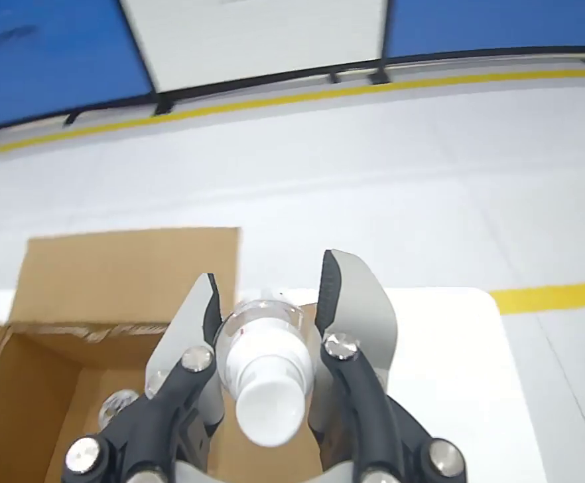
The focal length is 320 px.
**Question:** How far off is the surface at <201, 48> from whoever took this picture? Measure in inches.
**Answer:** Estimated at 79.2 inches.

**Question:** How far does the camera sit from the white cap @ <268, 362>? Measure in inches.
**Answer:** Close to 3.3 inches.

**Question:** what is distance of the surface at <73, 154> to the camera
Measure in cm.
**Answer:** 204.1 centimeters.

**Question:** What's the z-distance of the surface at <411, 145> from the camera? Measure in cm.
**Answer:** 173.9 centimeters or so.

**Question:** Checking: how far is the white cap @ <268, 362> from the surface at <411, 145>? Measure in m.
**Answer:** About 1.845 meters, straight-line.

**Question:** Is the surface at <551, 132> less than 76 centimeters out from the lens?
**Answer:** no

